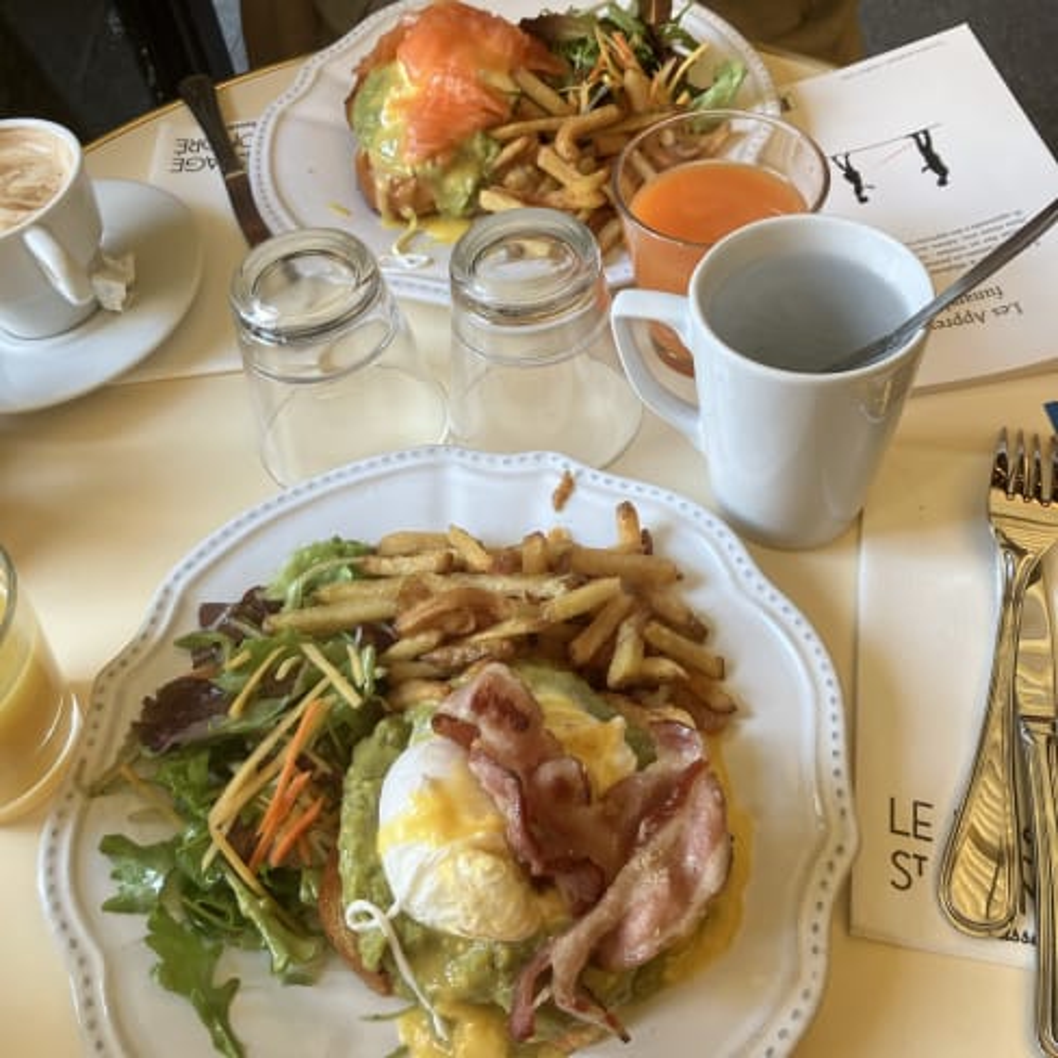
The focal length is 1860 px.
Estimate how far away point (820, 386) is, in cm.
52.2
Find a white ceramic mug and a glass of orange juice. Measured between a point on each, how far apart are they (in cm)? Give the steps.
White ceramic mug: pixel (777, 376), depth ≈ 52.4 cm
Glass of orange juice: pixel (707, 194), depth ≈ 63.9 cm
Gap in the image plane ≈ 7.3 cm
Depth gap = 63.9 - 52.4 = 11.5 cm
Total distance = √(gap in the image plane² + depth gap²) = √(7.3² + 11.5²) = 13.6 cm
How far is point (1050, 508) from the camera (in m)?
0.568
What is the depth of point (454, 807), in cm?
47.9
